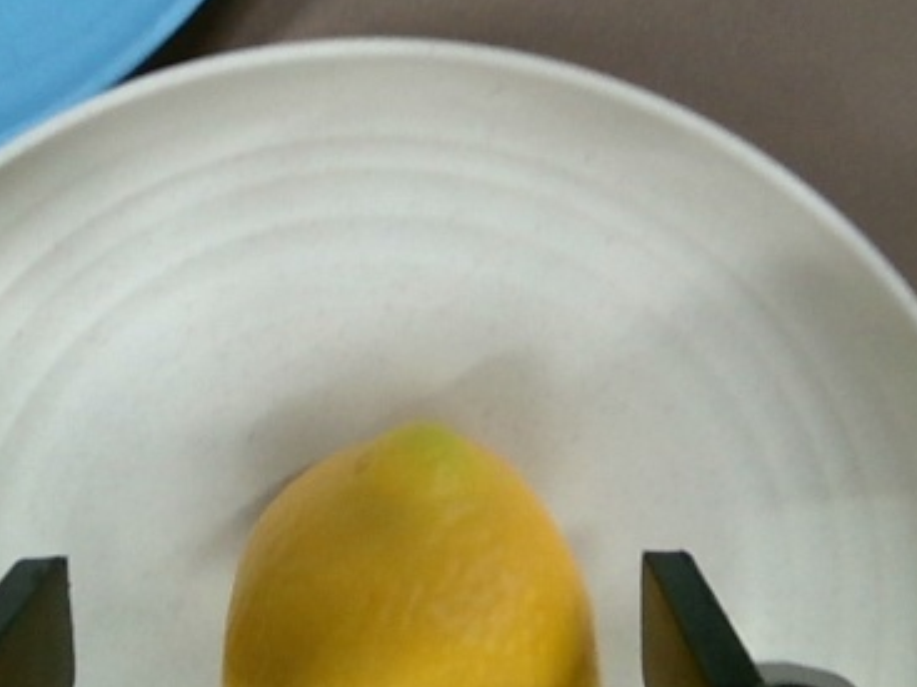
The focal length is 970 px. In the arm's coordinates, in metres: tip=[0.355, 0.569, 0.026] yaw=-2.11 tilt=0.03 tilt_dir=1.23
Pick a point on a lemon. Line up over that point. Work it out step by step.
Lemon: at (416, 625)
Where the gripper would land: (357, 570)
Gap right in the picture ≈ 0.011 m
Gap up in the picture ≈ 0.008 m (measured parallel to the ground, though from here the point appears below the landing spot)
Picture right, in the arm's axes = (cos(yaw), sin(yaw)) = (cos(-2.11), sin(-2.11)) = (-0.513, -0.858)
Picture up, in the arm's axes = (-sin(yaw), cos(yaw)) = (0.858, -0.513)
Move = gap right × picture right + gap up × picture up = 0.011 × (-0.513, -0.858) + 0.008 × (0.858, -0.513) = (0.001, -0.014) m
Goal = tip + move = (0.355, 0.569) + (0.001, -0.014) = (0.356, 0.555) m
Distance to move = √(0.001² + (-0.014)²) = 0.014 m
Lined up before moving (within 0.02 m)? 0.014 < 0.02, so yes
